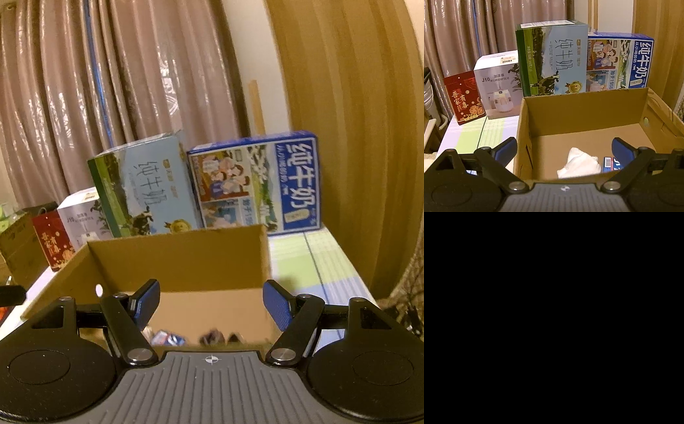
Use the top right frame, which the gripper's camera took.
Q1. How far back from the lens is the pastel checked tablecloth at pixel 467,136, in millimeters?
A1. 451 mm or so.

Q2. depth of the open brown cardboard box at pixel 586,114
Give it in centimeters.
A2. The depth is 41.3 cm.

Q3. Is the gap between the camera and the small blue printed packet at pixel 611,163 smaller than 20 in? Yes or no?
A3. yes

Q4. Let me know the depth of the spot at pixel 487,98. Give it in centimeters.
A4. About 46.8 cm.

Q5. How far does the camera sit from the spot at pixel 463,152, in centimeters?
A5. That's 39.8 cm.

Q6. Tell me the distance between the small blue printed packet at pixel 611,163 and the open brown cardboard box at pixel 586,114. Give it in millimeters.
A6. About 144 mm apart.

